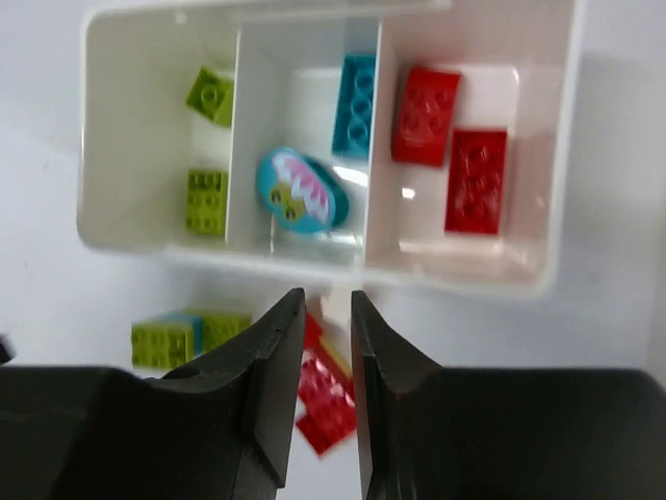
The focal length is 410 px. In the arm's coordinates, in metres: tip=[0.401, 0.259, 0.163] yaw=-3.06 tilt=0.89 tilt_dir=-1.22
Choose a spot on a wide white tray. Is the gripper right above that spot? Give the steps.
Wide white tray: pixel (125, 234)
Spot straight below the gripper: (362, 284)
Gap right in the image ≈ -0.169 m
Gap up in the image ≈ 0.023 m
Image right, in the arm's axes = (cos(yaw), sin(yaw)) = (cos(-3.06), sin(-3.06)) = (-0.997, -0.082)
Image up, in the arm's axes = (-sin(yaw), cos(yaw)) = (0.082, -0.997)
Move = gap right * image right + gap up * image up = -0.169 * (-0.997, -0.082) + 0.023 * (0.082, -0.997) = (0.170, -0.009) m
Goal = tip + move = (0.401, 0.259) + (0.170, -0.009) = (0.571, 0.250) m
Length of the move = sqrt(0.170^2 + (-0.009)^2) = 0.170 m
Lined up (within 0.02 m)? 0.170 >= 0.02, so no
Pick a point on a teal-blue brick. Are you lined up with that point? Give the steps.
Teal-blue brick: pixel (357, 102)
Spot straight below the gripper: (362, 284)
Gap right in the image ≈ -0.020 m
Gap up in the image ≈ 0.107 m
Image right, in the arm's axes = (cos(yaw), sin(yaw)) = (cos(-3.06), sin(-3.06)) = (-0.997, -0.082)
Image up, in the arm's axes = (-sin(yaw), cos(yaw)) = (0.082, -0.997)
Move = gap right * image right + gap up * image up = -0.020 * (-0.997, -0.082) + 0.107 * (0.082, -0.997) = (0.029, -0.105) m
Goal = tip + move = (0.401, 0.259) + (0.029, -0.105) = (0.430, 0.154) m
Length of the move = sqrt(0.029^2 + (-0.105)^2) = 0.109 m
Lined up (within 0.02 m)? 0.109 >= 0.02, so no
